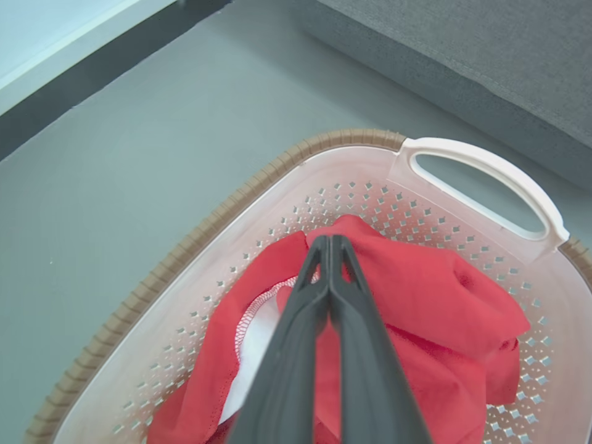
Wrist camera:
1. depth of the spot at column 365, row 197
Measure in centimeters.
23.9 cm or so.
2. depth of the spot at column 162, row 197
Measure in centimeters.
34.9 cm or so.
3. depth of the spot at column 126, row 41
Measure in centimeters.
42.5 cm or so.
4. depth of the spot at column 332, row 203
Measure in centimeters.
24.9 cm or so.
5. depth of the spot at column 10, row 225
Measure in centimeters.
33.7 cm or so.
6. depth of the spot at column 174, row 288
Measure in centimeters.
17.2 cm or so.
